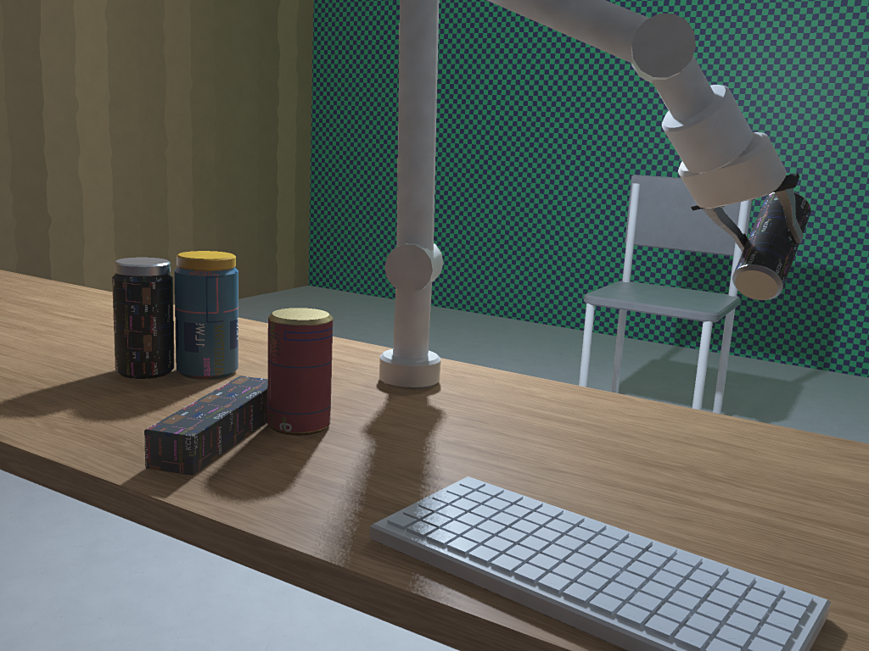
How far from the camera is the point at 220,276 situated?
38.87 inches

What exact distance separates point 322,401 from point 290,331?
0.08 m

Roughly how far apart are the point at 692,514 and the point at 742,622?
0.20 metres

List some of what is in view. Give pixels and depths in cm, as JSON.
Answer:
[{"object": "can", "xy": [299, 370], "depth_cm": 82.2}, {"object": "keyboard", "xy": [600, 575], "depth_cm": 56.4}]

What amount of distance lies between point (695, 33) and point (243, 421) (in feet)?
11.75

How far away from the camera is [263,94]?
456.3cm

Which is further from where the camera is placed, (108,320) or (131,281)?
(108,320)

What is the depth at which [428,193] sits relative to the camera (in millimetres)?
984

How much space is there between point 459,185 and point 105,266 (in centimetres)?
188.4

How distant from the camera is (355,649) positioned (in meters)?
1.52

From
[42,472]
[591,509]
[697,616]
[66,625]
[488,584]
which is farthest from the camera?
[66,625]

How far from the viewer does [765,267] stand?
87.2 cm

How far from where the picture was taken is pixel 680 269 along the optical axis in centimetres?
399.6

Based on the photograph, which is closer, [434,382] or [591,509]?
[591,509]

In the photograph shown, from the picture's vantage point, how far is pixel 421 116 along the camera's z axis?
95.9 centimetres

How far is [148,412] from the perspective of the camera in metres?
0.89

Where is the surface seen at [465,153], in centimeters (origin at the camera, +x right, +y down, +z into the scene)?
(16.9, -94.0, 447.4)

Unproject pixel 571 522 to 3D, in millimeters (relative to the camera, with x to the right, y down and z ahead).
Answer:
(107, 154, 640)
